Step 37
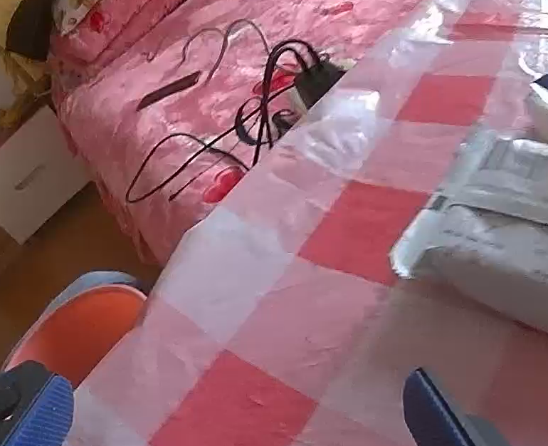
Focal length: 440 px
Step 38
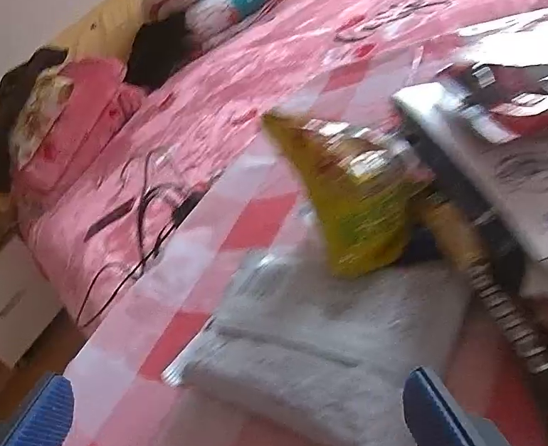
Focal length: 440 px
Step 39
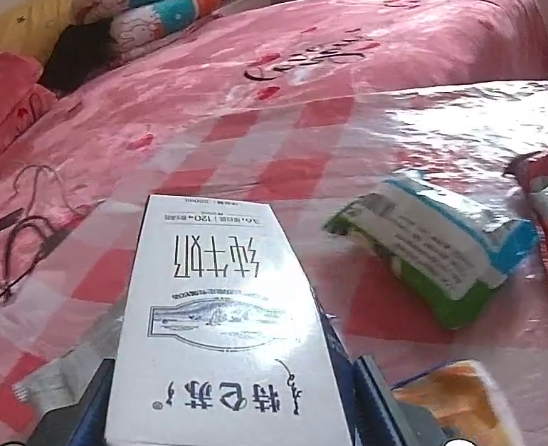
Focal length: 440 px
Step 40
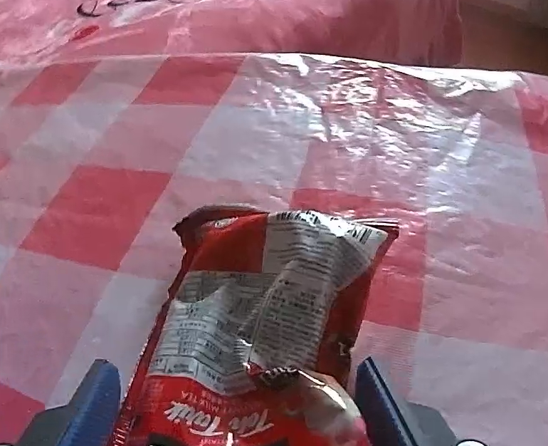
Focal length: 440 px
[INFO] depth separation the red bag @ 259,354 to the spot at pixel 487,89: 0.122 metres
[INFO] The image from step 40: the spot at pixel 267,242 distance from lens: 0.126 metres
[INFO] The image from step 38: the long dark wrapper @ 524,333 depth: 0.132 metres
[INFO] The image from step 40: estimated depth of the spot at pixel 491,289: 0.142 metres
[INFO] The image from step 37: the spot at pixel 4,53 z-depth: 1.618 metres
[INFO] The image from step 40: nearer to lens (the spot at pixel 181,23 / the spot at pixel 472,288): the spot at pixel 472,288
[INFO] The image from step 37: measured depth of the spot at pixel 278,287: 0.206 metres
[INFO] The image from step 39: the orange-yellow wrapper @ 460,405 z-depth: 0.145 metres
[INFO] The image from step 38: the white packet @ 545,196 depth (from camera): 0.149 metres
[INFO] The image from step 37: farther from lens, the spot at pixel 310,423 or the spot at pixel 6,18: the spot at pixel 6,18
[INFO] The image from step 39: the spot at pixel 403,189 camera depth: 0.228 metres
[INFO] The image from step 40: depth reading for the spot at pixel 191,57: 0.277 metres
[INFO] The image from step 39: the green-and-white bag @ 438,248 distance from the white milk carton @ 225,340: 0.134 metres
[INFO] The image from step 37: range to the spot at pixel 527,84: 0.230 metres
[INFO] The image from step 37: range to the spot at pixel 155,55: 1.153 metres
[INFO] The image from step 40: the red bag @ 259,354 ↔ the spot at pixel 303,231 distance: 0.036 metres
